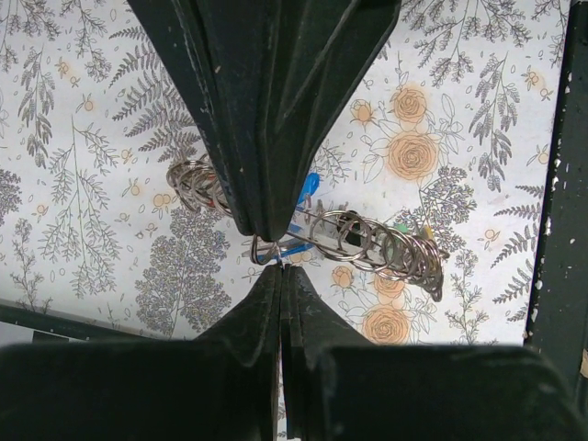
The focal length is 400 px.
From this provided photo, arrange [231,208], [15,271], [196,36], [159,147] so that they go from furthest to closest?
1. [15,271]
2. [159,147]
3. [231,208]
4. [196,36]

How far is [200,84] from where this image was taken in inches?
3.52

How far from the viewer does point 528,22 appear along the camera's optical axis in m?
0.312

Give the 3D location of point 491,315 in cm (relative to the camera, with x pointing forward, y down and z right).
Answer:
(32.7, 7.9, 16.4)

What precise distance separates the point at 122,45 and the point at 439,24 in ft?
0.895

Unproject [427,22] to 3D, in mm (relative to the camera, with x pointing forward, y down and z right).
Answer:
(321, -161, 109)

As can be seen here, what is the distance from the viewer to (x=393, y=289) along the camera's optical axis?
0.335 meters

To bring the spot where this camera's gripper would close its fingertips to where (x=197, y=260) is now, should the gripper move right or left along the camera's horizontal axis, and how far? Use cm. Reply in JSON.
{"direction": "left", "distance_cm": 8.4}

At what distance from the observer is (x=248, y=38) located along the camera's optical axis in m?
0.077

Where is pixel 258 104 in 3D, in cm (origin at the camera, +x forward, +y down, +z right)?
(8.6, -2.5, -0.8)

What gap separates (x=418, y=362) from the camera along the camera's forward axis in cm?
3.2

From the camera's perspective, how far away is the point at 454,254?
0.328 metres

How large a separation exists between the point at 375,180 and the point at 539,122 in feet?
0.452

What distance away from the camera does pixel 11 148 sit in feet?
1.209

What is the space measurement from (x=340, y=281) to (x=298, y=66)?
266 mm

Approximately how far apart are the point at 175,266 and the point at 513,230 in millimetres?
291

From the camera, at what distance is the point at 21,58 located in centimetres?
36.3

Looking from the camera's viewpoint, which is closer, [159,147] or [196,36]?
[196,36]

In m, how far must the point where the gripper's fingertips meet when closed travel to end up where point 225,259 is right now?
0.210

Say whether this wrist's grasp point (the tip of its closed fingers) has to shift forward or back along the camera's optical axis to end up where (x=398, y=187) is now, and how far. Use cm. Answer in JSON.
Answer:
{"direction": "forward", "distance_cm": 18.1}

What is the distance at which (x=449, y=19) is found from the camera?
31.9cm

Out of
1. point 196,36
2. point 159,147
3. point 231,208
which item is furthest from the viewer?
point 159,147

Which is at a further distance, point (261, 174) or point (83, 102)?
point (83, 102)

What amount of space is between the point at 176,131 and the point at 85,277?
16.2cm

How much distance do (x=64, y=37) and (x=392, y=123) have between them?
30.4 centimetres

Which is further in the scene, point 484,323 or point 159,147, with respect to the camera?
point 159,147

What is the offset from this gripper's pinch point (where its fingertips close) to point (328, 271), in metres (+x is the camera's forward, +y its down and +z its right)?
(0.192, 0.024, 0.032)
